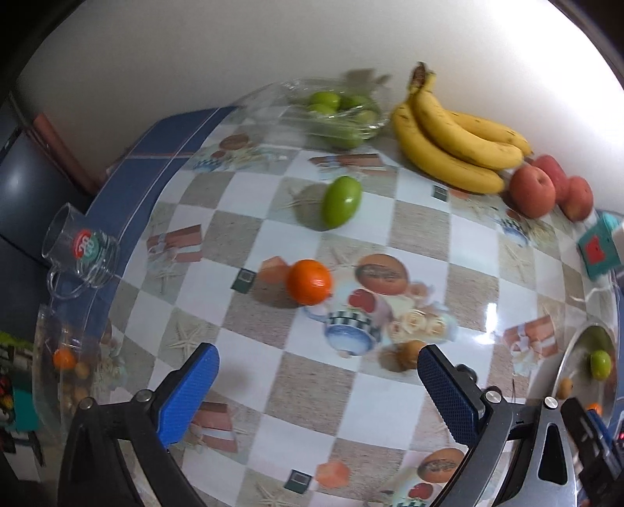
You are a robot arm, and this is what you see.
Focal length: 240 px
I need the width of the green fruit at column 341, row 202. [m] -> 0.035
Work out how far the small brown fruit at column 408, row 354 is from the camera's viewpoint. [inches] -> 6.9
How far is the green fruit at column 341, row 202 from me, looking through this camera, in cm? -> 21.8
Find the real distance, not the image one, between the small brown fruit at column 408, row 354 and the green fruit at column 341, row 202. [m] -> 0.148
